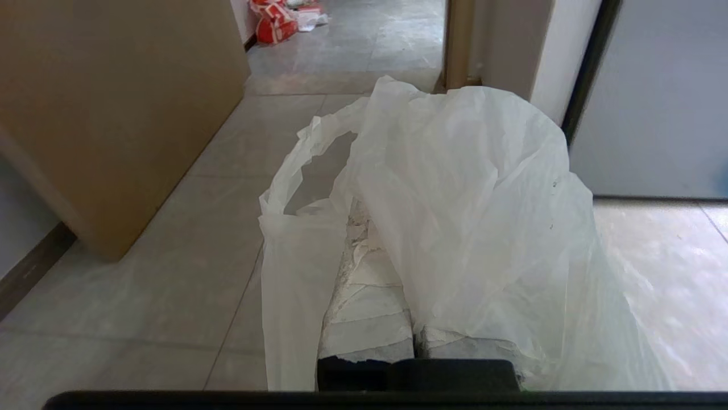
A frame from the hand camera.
How far is the point at (79, 162) from where the picture was taken? Tell me briefly. 88.6cm.
Camera distance of the point at (491, 32)? Tell me briefly. It's roughly 132.4cm from the lens.
which one closer to camera, the point at (277, 124) or the point at (48, 49)? Tell me briefly. The point at (48, 49) is closest.
How far back from the lens is the point at (567, 47)? Tell me briefly. Approximately 83.3cm.
Of the point at (191, 372) and the point at (122, 77), which lies nearer to the camera? Tell me briefly. The point at (191, 372), by the look of it.
I need the actual distance from the point at (567, 47) to the point at (191, 372), not the on-screen one. Tell me briefly. Somewhere around 109.8cm.
